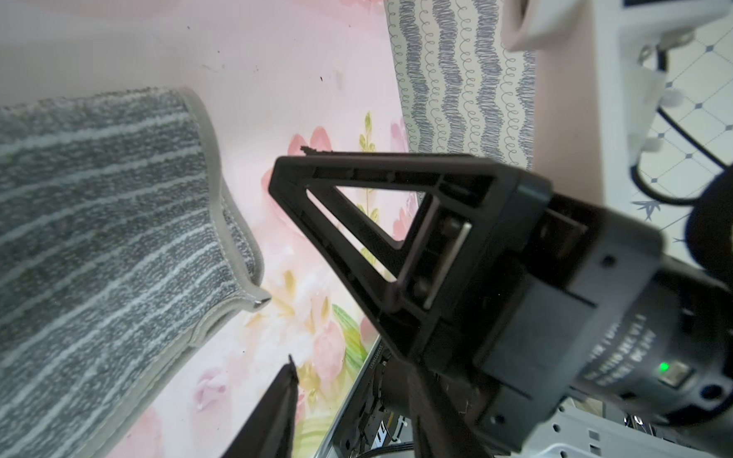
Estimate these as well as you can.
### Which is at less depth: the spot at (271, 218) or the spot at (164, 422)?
The spot at (271, 218) and the spot at (164, 422) differ in depth, and the closer of them is the spot at (164, 422).

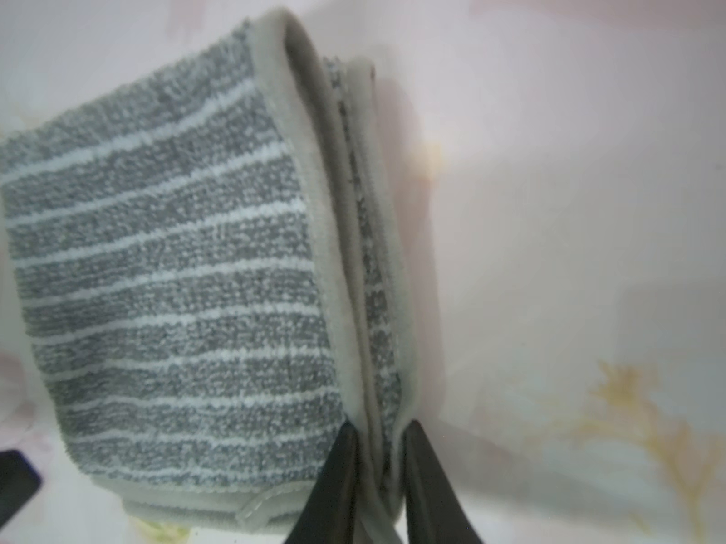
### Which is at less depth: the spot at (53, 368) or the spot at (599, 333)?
The spot at (53, 368) and the spot at (599, 333) differ in depth, and the closer of them is the spot at (599, 333).

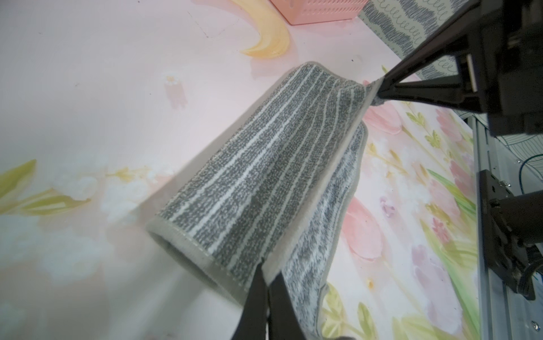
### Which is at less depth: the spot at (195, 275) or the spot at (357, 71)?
The spot at (195, 275) and the spot at (357, 71) differ in depth, and the closer of them is the spot at (195, 275).

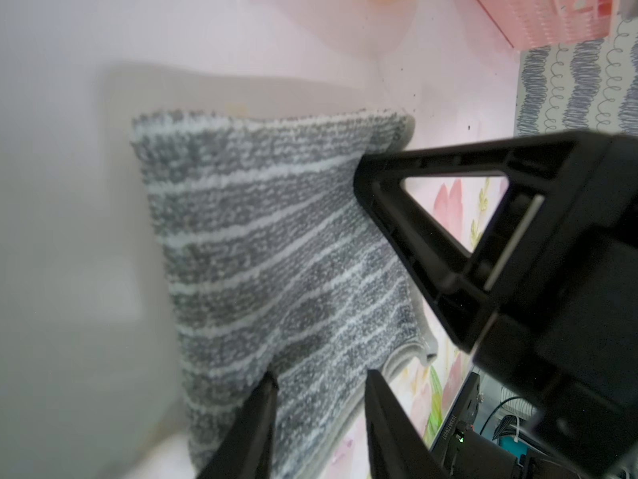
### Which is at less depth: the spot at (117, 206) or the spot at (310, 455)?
The spot at (117, 206) and the spot at (310, 455) differ in depth, and the closer of them is the spot at (117, 206).

